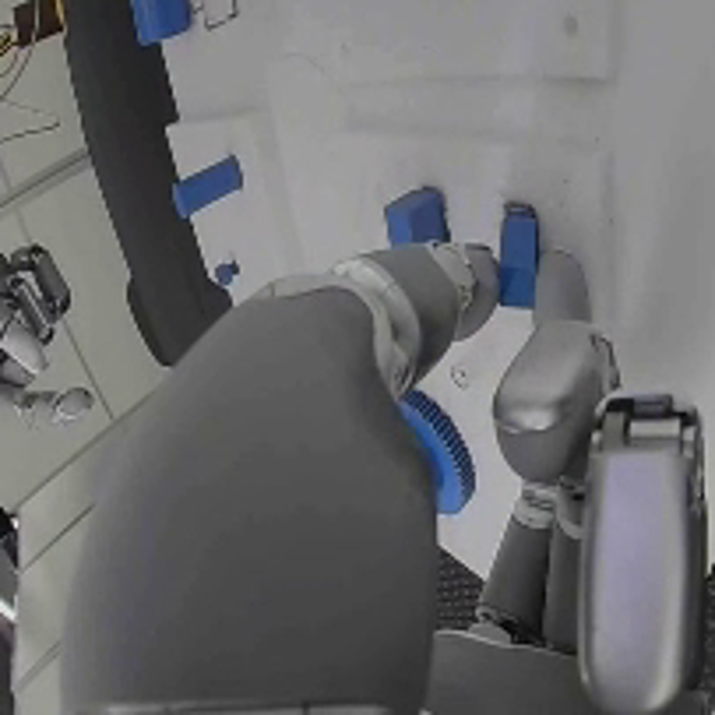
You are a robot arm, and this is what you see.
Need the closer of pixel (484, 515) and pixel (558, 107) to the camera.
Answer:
pixel (558, 107)
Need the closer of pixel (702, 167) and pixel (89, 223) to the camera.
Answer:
pixel (702, 167)
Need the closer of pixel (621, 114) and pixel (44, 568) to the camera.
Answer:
pixel (621, 114)
